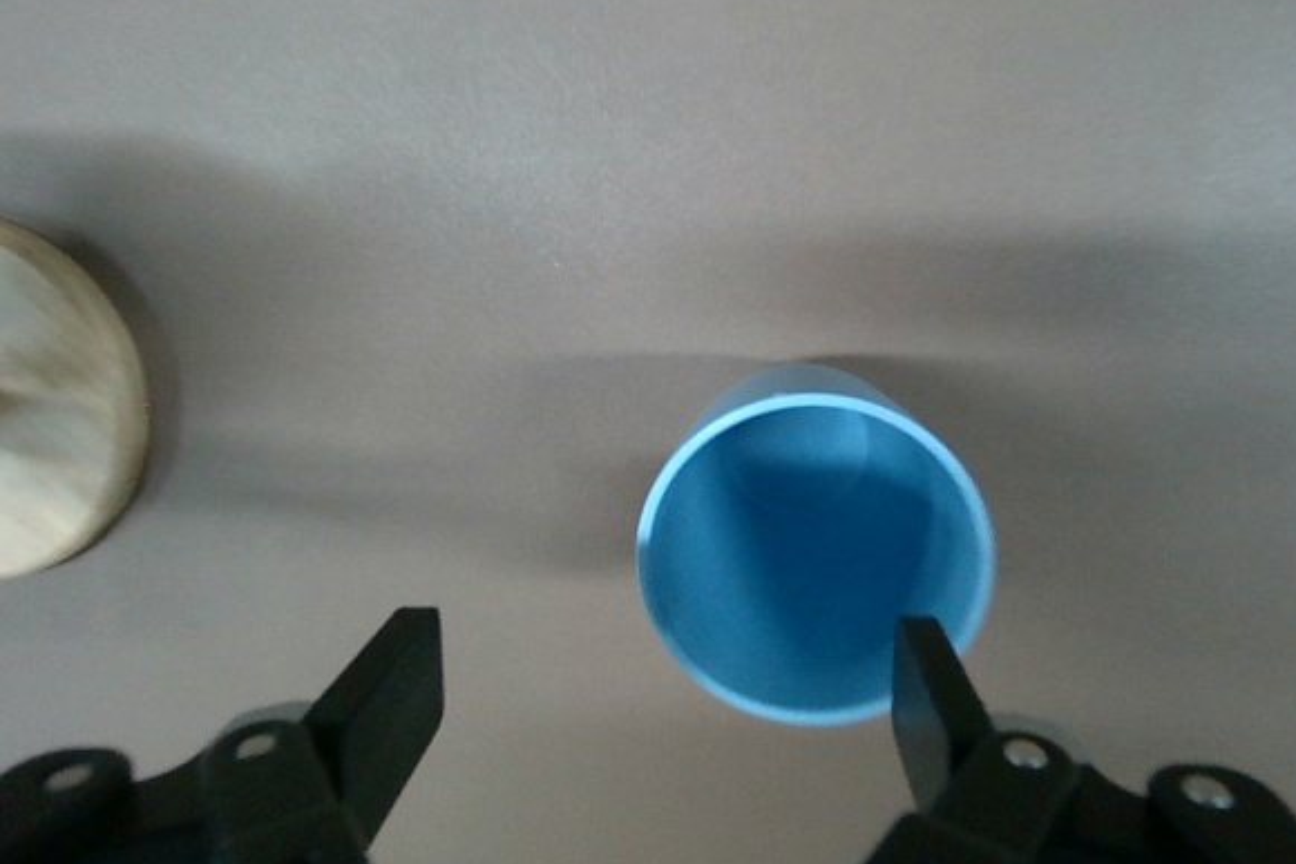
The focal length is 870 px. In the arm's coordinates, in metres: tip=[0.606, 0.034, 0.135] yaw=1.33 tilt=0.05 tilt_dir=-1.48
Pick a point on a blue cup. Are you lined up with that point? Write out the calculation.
Blue cup: pixel (812, 519)
Where the gripper would land: (691, 568)
Error right in the image: about 0.035 m
Error up in the image: about -0.012 m (measured in the arm's xy plane; from this camera angle, the point appears above the landing spot)
Image right, in the arm's axes = (cos(yaw), sin(yaw)) = (cos(1.33), sin(1.33)) = (0.238, 0.971)
Image up, in the arm's axes = (-sin(yaw), cos(yaw)) = (-0.971, 0.238)
Move = error right * image right + error up * image up = 0.035 * (0.238, 0.971) + (-0.012) * (-0.971, 0.238) = (0.020, 0.031) m
Goal = tip + move = (0.606, 0.034) + (0.020, 0.031) = (0.626, 0.065) m
Length of the move = sqrt(0.020^2 + 0.031^2) = 0.037 m
Lined up (within 0.02 m)? 0.037 >= 0.02, so no
